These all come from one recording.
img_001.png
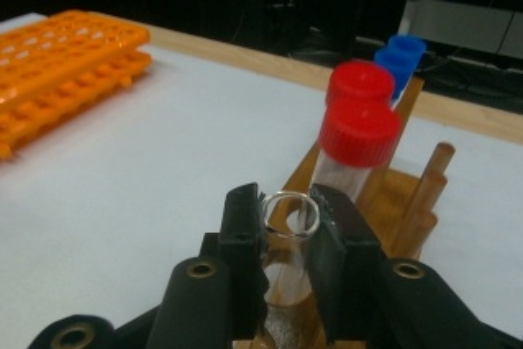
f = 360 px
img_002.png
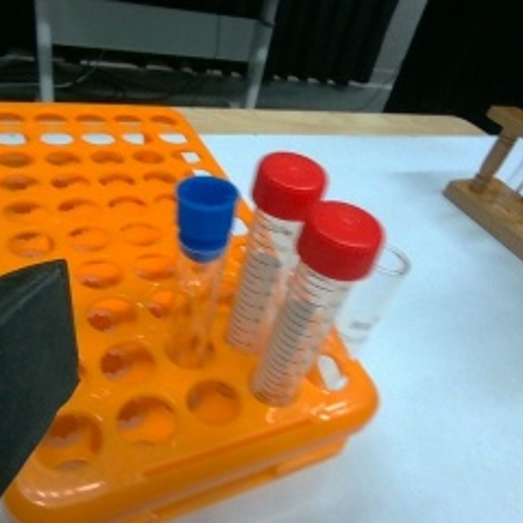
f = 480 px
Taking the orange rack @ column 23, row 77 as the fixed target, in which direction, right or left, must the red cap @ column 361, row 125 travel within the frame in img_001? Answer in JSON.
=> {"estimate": "left"}
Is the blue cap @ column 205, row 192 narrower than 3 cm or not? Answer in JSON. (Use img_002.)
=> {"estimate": true}
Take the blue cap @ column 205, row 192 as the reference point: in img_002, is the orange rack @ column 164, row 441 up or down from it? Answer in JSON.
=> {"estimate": "down"}
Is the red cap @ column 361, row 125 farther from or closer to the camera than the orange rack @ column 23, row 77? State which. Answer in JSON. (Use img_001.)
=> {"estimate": "closer"}
